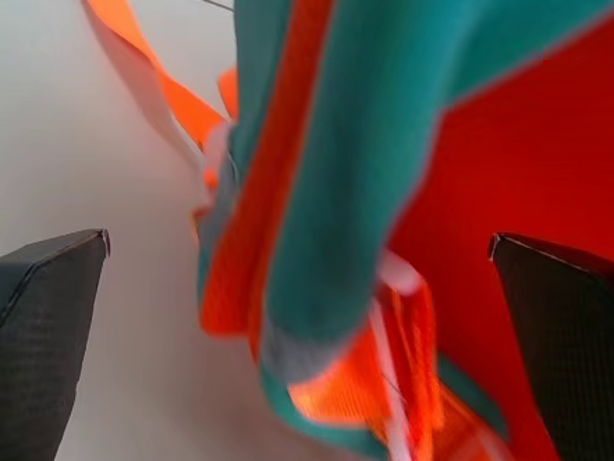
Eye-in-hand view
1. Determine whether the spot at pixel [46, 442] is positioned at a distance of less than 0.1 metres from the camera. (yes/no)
Yes.
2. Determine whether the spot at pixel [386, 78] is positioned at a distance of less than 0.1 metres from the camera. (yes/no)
Yes.
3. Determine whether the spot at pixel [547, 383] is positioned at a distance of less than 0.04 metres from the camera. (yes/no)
No.
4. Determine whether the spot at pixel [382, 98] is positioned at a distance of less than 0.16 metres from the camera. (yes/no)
Yes.
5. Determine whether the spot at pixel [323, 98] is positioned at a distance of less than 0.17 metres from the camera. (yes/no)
Yes.
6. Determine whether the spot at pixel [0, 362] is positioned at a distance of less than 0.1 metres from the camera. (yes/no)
Yes.
